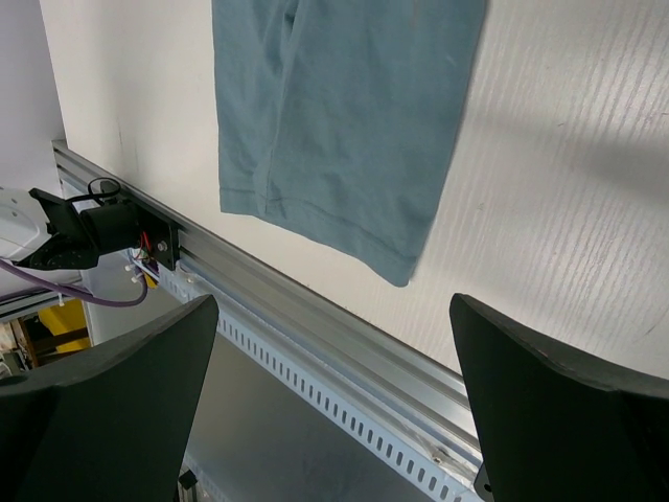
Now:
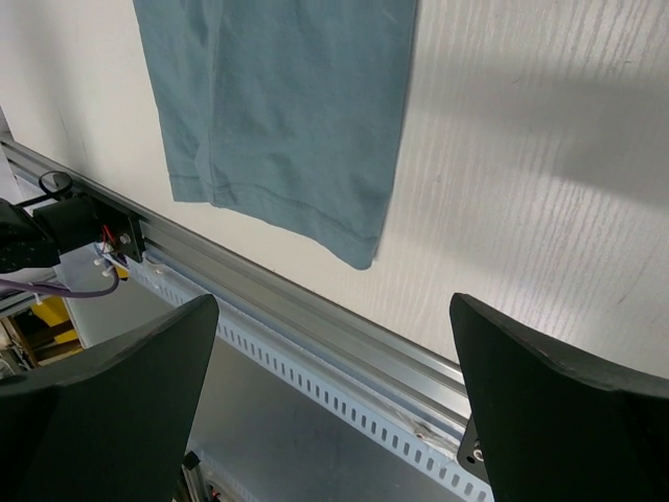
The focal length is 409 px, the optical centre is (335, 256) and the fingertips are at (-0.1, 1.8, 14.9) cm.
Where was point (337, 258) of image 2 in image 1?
[376, 274]
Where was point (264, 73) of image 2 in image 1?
[330, 101]
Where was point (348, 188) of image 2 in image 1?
[394, 210]
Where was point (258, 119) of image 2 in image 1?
[318, 142]
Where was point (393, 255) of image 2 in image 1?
[430, 276]
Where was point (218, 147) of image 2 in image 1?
[278, 164]
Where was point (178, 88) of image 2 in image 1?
[241, 109]
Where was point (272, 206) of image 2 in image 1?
[318, 222]
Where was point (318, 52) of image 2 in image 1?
[382, 87]
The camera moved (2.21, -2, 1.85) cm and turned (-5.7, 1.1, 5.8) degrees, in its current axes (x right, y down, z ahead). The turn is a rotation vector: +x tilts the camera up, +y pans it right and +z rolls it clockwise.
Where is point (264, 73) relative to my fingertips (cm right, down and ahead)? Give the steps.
In image 1: (330, 101)
Lens distortion: small
With the camera's turn undone = (330, 101) rotated by (5.7, -1.1, -5.8) degrees = (303, 54)
Shift in x = 303 - 264 = 39 px
Pixels from centre = 303 - 335 = -32 px
Depth = (focal length × move right - pixels from centre × move ahead) / shift = (409 × 2.21 - (-32) × 1.85) / 39 = (903.89 - (-59.2)) / 39 = 963.09 / 39 = 24.7 cm
Right of the camera = (x - centre x) × depth / focal length = (264 - 335) × 24.7 / 409 = -4.3 cm
Down from the camera = (y - centre y) × depth / focal length = (73 - 256) × 24.7 / 409 = -11.1 cm
Offset = (right, down, depth) - fingertips = (-4.3, -11.1, 24.7) - (-0.1, 1.8, 14.9) = (-4.2, -12.9, 9.8) cm
Between the fingers? no
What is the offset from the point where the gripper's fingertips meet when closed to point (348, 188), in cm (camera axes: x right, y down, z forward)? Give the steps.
In image 1: (394, 210)
Lens distortion: small
With the camera's turn undone = (394, 210) rotated by (5.7, -1.1, -5.8) degrees = (380, 163)
Shift in x = 380 - 348 = 32 px
Pixels from centre = 380 - 335 = 45 px
Depth = (focal length × move right - pixels from centre × move ahead) / shift = (409 × 2.21 - 45 × 1.85) / 32 = (903.89 - 83.25) / 32 = 820.64 / 32 = 25.6 cm
Right of the camera = (x - centre x) × depth / focal length = (348 - 335) × 25.6 / 409 = 0.8 cm
Down from the camera = (y - centre y) × depth / focal length = (188 - 256) × 25.6 / 409 = -4.3 cm
Offset = (right, down, depth) - fingertips = (0.8, -4.3, 25.6) - (-0.1, 1.8, 14.9) = (0.9, -6.1, 10.7) cm
Between the fingers? no
